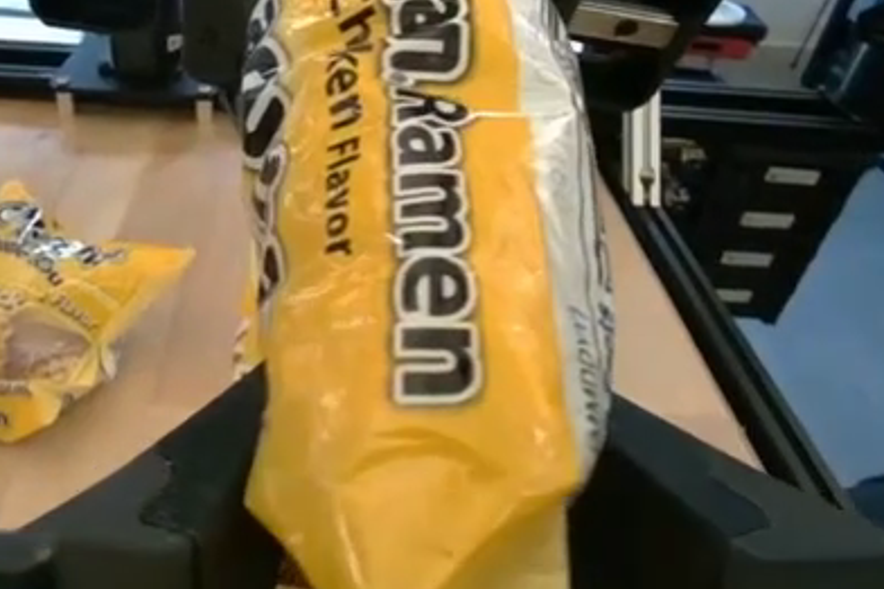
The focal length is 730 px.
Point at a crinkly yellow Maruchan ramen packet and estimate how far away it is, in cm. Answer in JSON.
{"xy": [434, 278], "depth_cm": 7.7}
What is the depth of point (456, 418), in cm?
7.0
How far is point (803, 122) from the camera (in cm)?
59.7
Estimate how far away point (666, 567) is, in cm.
6.6
